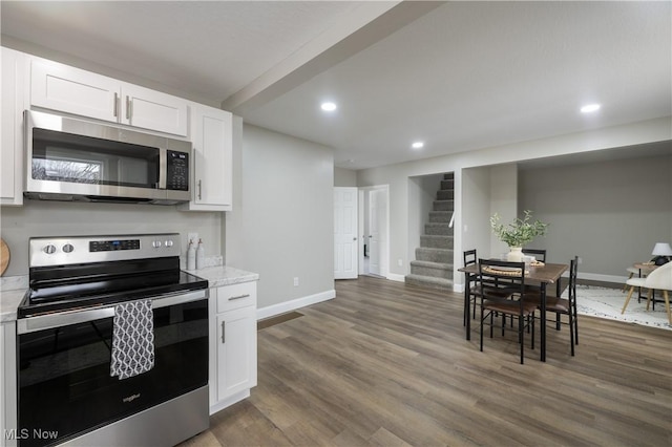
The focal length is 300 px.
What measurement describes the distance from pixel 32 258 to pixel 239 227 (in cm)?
134

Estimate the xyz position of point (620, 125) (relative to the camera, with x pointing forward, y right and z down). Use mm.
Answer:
(3715, 3528, -1220)

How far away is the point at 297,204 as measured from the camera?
4398 mm

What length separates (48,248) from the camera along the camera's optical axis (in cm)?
174

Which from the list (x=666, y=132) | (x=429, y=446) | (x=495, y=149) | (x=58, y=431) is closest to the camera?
(x=58, y=431)

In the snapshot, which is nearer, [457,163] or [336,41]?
[336,41]

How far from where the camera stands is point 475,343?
3145 mm

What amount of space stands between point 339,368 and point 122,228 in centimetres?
206

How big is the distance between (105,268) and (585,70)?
12.5 ft

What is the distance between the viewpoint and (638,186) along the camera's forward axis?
5703 mm

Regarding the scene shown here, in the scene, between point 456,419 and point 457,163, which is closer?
point 456,419

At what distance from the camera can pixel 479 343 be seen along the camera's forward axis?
10.3ft

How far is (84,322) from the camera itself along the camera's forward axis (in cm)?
144

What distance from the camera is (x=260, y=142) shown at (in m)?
3.91

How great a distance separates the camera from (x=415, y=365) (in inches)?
106

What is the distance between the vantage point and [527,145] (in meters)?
4.50

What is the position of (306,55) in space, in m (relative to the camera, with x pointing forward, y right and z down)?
(1.96, -0.20, -1.11)

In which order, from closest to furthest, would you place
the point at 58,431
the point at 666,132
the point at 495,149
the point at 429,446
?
1. the point at 58,431
2. the point at 429,446
3. the point at 666,132
4. the point at 495,149

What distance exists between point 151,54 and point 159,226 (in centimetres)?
122

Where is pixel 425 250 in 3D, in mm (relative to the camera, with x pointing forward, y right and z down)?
(6215, 1866, 556)

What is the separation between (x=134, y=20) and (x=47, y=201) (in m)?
1.25

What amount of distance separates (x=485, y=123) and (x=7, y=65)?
4185 millimetres
